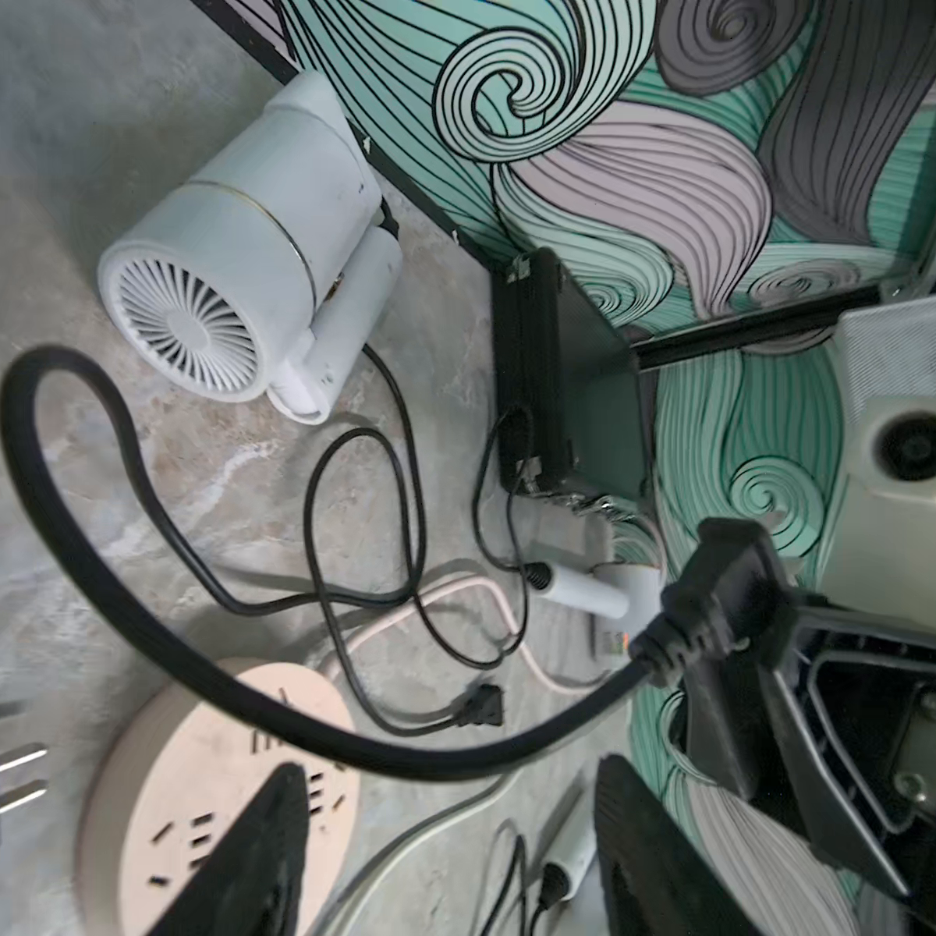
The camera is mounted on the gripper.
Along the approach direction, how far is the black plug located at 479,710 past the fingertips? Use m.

0.204

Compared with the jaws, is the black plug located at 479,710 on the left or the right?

right

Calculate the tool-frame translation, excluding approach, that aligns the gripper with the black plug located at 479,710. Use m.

0.021 right and 0.222 down

